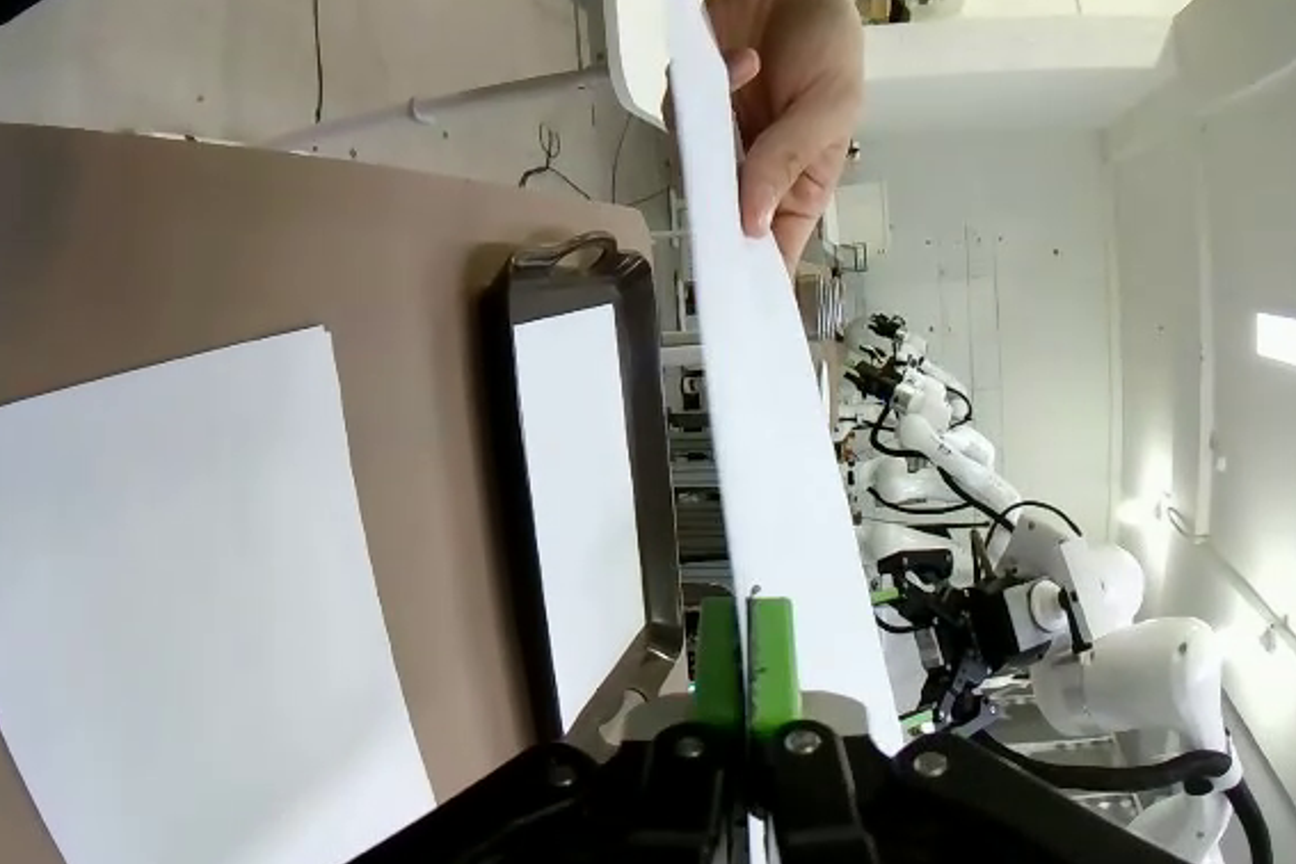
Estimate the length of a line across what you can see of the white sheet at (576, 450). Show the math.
Physical size ~ 28.8 cm
Endpoints: (562, 315), (601, 681)
Size in pixels = sqrt((601 - 562)**2 + (681 - 315)**2) = 368 px
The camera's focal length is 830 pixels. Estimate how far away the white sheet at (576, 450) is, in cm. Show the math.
Distance from the camera = focal length * physical size / size in pixels = 830 * 28.8 / 368 = 65.0 cm
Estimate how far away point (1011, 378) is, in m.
4.842
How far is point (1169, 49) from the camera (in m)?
3.332
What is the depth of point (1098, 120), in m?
4.244
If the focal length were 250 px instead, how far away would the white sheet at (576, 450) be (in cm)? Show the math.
Distance from the camera = focal length * physical size / size in pixels = 250 * 28.8 / 368 = 19.6 cm
